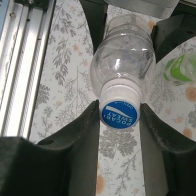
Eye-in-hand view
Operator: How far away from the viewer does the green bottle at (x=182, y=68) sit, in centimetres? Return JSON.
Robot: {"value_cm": 41.2}
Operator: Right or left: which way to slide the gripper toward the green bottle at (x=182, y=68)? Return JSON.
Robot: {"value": "right"}
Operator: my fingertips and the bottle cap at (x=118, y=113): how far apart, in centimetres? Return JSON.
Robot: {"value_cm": 1.4}
